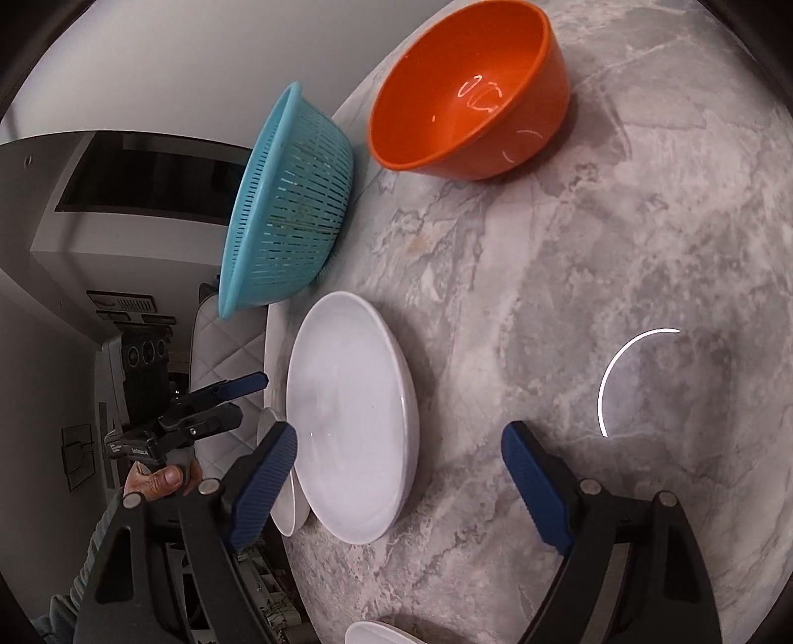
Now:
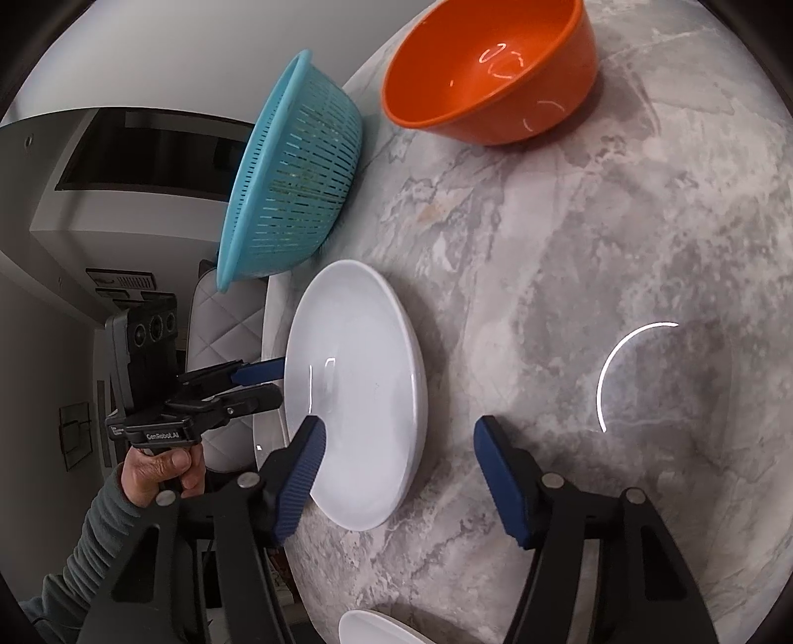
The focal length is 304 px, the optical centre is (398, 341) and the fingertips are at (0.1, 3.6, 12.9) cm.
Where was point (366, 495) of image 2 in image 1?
[364, 511]
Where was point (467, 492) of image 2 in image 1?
[459, 505]
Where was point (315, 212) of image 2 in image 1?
[311, 244]
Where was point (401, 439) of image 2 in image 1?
[395, 458]
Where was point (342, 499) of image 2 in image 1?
[343, 515]
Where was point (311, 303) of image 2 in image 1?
[309, 332]
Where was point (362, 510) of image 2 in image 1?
[361, 525]
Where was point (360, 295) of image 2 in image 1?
[354, 324]
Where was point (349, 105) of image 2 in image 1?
[339, 137]
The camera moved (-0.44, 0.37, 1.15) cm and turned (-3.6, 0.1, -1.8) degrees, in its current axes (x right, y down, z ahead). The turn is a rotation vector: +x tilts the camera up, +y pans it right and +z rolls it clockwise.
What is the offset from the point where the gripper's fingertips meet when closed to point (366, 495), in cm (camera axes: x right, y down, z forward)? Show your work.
Same point in image 1: (364, 511)
Lens distortion: too large to triangulate
Depth: about 17.0 cm
Right of the camera: about -2.0 cm
Down from the camera: about 9.5 cm
From the fingertips = (right, down, depth) - fingertips = (-2.0, 9.5, 17.0) - (0.1, 3.6, 12.9) = (-2.1, 5.9, 4.1) cm
Between the fingers? no
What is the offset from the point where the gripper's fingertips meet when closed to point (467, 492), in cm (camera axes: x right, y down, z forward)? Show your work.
Same point in image 1: (459, 505)
Lens distortion: significant, but it mostly cancels in the depth
Without the rotation = (459, 505) rotated by (3.6, -0.1, 1.8) degrees = (452, 483)
Disparity in x = 452 - 467 = -15 px
Pixels from centre = 452 - 398 = 54 px
Depth = (focal length * move right - pixels from centre * move ahead) / disparity = (304 * (-0.44) - 54 * 1.15) / (-15) = (-133.76 - 62.1) / (-15) = -195.86 / (-15) = 13.1 cm
Right of the camera: about 3.3 cm
Down from the camera: about 7.3 cm
From the fingertips = (right, down, depth) - fingertips = (3.3, 7.3, 13.1) - (0.1, 3.6, 12.9) = (3.2, 3.7, 0.2) cm
Between the fingers? no
